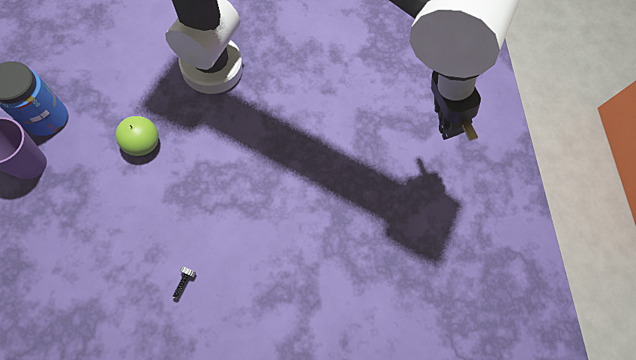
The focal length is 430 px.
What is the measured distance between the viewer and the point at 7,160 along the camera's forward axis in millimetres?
625

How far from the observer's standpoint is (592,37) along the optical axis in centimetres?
192.7

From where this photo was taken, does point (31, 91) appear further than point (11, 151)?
No

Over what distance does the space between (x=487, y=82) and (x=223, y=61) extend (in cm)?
51.7

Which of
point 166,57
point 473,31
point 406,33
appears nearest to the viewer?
point 473,31

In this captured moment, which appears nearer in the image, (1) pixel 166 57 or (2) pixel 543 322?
(2) pixel 543 322

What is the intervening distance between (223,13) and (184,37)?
0.249 feet

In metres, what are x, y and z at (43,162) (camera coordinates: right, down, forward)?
(-0.451, -0.029, 0.711)

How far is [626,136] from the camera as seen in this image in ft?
5.418

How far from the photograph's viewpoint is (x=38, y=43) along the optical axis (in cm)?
80.0

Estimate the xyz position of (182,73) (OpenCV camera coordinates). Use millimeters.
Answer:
(-242, -191, 774)

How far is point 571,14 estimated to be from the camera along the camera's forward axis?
1.964m

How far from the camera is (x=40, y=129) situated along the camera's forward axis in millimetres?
714

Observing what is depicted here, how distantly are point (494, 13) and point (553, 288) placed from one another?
542 mm

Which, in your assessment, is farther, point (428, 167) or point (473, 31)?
point (428, 167)

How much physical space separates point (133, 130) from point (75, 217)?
0.170 metres

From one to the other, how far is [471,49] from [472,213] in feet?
1.403

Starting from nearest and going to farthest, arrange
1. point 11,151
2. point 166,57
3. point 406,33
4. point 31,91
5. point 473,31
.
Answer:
point 473,31 < point 31,91 < point 11,151 < point 166,57 < point 406,33

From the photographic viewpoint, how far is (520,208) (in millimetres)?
779

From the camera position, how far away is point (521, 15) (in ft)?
6.341

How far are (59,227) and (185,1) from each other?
1.328 ft

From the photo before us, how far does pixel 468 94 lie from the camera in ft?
1.734

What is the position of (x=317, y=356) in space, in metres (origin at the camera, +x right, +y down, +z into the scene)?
(-0.001, 0.270, 0.660)
